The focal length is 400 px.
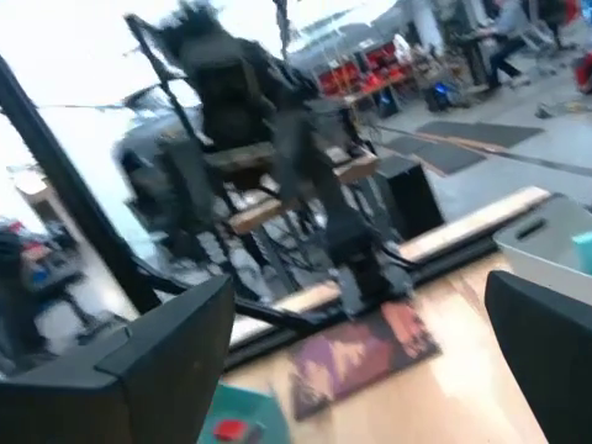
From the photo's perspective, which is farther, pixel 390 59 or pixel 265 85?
pixel 390 59

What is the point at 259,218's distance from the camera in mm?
1921

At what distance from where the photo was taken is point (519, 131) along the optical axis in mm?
3825

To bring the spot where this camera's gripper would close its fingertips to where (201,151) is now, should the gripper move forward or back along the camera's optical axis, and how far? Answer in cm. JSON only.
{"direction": "forward", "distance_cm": 20.0}

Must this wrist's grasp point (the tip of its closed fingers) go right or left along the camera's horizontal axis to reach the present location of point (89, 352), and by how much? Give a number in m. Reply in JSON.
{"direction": "left", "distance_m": 0.052}

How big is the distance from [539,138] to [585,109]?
61.7cm

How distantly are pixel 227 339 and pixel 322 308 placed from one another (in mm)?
654

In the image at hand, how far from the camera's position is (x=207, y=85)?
30.0cm

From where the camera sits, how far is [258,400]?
547 mm

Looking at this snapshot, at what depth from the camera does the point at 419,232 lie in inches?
100.14

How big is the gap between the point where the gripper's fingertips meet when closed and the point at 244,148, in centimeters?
23.0

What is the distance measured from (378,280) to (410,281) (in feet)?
0.18

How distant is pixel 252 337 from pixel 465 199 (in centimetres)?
267.2

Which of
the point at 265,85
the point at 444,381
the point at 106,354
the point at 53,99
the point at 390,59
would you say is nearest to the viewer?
the point at 106,354

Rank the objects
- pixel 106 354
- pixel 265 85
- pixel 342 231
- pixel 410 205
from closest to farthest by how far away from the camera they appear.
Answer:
pixel 106 354 → pixel 265 85 → pixel 342 231 → pixel 410 205

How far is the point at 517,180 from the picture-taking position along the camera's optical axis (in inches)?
113.23

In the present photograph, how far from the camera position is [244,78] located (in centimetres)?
30.0

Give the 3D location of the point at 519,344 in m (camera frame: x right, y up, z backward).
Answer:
(0.051, -0.028, -0.087)

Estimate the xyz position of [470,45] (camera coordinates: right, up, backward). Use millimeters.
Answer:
(2310, 2341, -5034)

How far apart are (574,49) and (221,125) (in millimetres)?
6225

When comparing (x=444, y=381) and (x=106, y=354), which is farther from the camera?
(x=444, y=381)

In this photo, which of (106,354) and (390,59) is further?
(390,59)

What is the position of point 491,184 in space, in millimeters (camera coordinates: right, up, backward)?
(1549, 298, -3020)

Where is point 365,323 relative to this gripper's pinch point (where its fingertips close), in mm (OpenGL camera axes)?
(95, -148, -537)

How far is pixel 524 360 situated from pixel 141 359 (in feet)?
0.26

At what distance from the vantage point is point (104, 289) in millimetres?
4131

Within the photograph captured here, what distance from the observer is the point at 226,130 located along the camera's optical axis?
0.32 m
